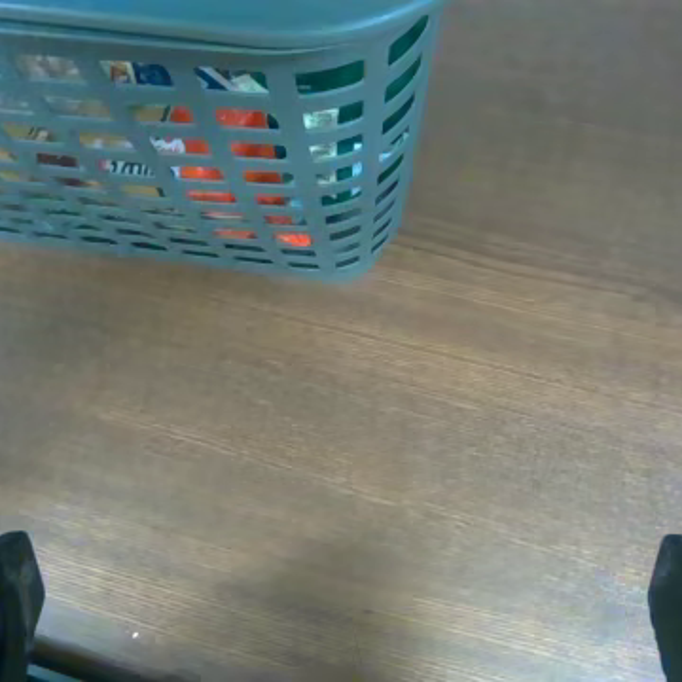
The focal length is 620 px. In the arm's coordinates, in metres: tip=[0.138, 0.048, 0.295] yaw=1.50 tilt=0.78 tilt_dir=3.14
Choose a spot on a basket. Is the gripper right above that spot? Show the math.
Basket: at (135, 129)
Spot straight below the gripper: (382, 561)
Error right in the picture ≈ -0.100 m
Error up in the picture ≈ 0.174 m
Picture right, in the arm's axes = (cos(yaw), sin(yaw)) = (cos(1.50), sin(1.50)) = (0.071, 0.997)
Picture up, in the arm's axes = (-sin(yaw), cos(yaw)) = (-0.997, 0.071)
Move = error right · picture right + error up · picture up = -0.100 · (0.071, 0.997) + 0.174 · (-0.997, 0.071) = (-0.181, -0.087) m
New position = tip + move = (0.138, 0.048) + (-0.181, -0.087) = (-0.043, -0.039) m
Distance to move = √((-0.181)² + (-0.087)²) = 0.201 m
Lined up (within 0.02 m)? 0.201 ≥ 0.02, so no
